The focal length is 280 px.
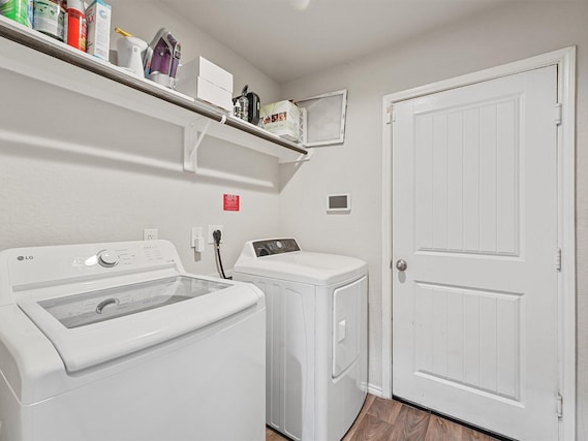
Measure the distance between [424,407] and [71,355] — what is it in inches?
80.5

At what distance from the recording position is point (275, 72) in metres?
2.35

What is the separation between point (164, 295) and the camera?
1042 millimetres

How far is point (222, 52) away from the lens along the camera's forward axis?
6.47ft

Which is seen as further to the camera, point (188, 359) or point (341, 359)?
point (341, 359)

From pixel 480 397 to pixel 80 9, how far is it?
8.99 feet

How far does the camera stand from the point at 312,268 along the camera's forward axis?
160 centimetres

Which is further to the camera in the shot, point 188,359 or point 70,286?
point 70,286

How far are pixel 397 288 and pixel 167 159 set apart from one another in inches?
66.3

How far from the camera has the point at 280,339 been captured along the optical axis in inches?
61.3

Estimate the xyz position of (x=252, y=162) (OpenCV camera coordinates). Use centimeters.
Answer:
(-32, -45, 219)

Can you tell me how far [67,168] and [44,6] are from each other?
0.58 meters

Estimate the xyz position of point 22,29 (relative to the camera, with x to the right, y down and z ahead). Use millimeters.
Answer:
(-851, -598, 859)

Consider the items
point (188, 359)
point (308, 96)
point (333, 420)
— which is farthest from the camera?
point (308, 96)

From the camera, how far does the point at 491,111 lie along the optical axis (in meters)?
1.68

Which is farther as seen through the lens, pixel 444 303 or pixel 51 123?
pixel 444 303

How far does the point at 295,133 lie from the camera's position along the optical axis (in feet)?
7.08

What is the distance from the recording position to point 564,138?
149 cm

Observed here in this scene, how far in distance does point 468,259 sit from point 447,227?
0.72 feet

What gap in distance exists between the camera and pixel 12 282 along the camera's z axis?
0.89m

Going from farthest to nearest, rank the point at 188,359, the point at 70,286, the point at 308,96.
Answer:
the point at 308,96 → the point at 70,286 → the point at 188,359

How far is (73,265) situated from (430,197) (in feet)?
6.31

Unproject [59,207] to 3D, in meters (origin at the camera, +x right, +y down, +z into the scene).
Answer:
(-0.99, -0.06, 1.17)
